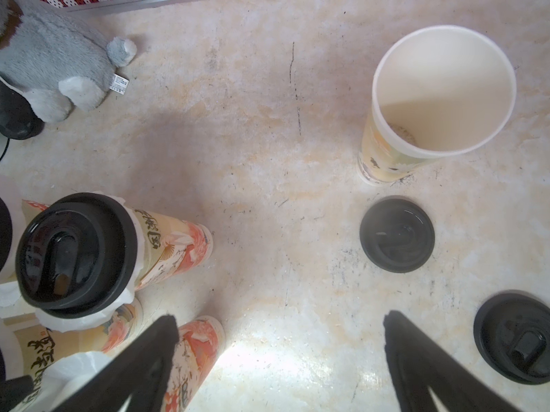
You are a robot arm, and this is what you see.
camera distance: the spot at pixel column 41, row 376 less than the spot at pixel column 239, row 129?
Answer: yes
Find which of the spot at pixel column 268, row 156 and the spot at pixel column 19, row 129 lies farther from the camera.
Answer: The spot at pixel column 19, row 129 is farther.
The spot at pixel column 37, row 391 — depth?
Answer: It's roughly 22.2 cm from the lens.
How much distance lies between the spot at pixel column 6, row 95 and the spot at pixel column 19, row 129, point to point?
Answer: Approximately 6.0 cm.
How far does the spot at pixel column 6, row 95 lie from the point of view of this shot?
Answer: Close to 41.2 cm.
